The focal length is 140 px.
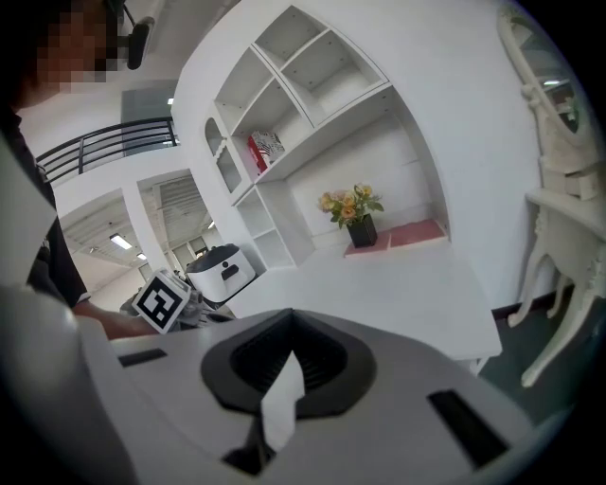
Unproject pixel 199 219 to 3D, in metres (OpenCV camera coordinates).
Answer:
(-3.354, -0.752, 4.288)

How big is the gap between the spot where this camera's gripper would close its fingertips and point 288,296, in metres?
0.463

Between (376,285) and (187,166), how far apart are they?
2.495 metres

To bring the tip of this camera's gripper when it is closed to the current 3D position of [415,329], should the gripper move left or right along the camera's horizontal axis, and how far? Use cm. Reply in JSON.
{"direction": "right", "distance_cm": 22.7}

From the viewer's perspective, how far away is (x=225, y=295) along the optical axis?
104.8 cm

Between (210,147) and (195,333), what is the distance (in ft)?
3.656

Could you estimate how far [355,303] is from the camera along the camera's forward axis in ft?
1.144

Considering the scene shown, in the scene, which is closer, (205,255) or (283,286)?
(283,286)

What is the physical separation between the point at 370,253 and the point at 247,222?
2.478 ft

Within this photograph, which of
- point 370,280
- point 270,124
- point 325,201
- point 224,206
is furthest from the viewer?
point 224,206

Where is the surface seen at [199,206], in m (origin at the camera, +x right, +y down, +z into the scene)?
(-2.641, -0.947, 3.341)

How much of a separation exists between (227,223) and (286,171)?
107.8 cm

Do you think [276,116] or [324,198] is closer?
[324,198]

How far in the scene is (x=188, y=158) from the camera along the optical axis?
1.520m

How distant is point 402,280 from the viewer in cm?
32.8

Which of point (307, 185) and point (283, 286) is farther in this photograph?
point (307, 185)

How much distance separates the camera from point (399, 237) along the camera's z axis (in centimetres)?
50.7

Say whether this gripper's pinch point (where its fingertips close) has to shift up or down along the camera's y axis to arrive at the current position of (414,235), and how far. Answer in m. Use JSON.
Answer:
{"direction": "up", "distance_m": 0.076}

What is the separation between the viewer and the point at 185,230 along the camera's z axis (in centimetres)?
448.4

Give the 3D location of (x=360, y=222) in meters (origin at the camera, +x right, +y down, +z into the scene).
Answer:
(0.244, -0.076, 0.535)

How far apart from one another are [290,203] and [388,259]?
61.3 cm

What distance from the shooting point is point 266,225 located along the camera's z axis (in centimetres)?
102.5

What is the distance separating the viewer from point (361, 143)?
0.543m

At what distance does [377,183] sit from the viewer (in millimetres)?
581

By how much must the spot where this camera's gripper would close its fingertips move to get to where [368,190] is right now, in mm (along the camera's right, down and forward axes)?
(217, -203, 282)

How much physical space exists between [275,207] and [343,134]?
19.27 inches

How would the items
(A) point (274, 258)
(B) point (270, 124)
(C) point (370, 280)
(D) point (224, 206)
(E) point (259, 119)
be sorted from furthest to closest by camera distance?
1. (D) point (224, 206)
2. (A) point (274, 258)
3. (B) point (270, 124)
4. (E) point (259, 119)
5. (C) point (370, 280)
